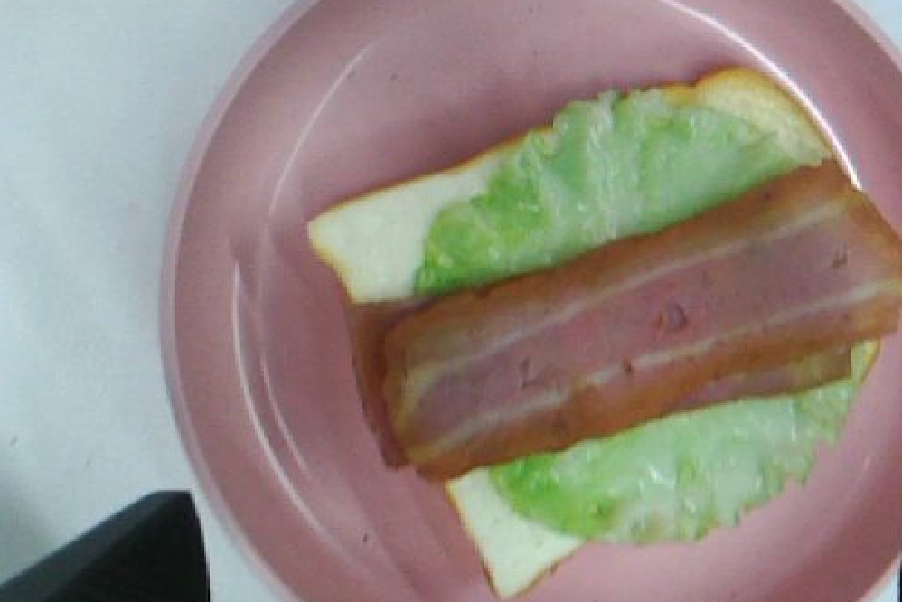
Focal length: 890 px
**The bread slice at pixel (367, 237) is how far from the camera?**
214 mm from the camera.

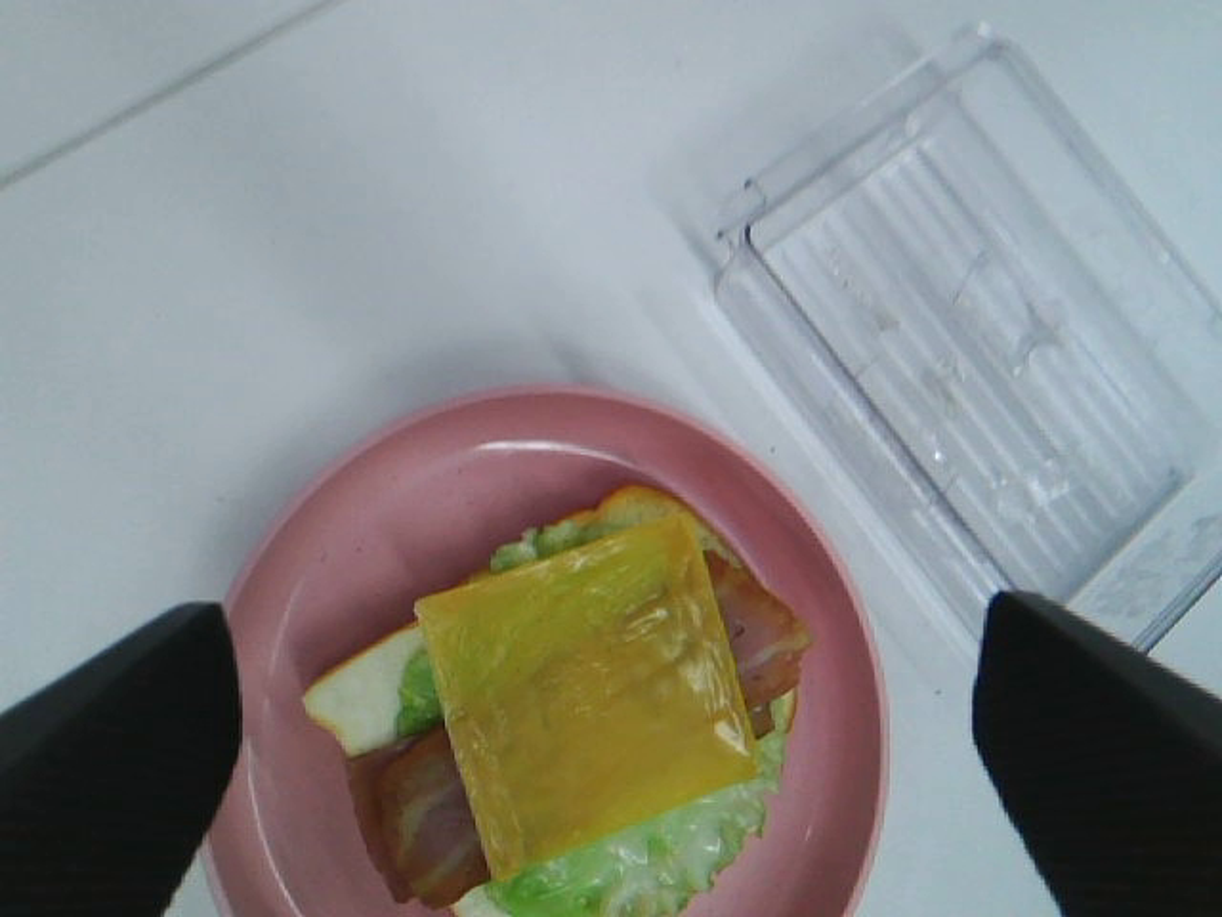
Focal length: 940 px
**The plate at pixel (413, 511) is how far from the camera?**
314 mm from the camera.

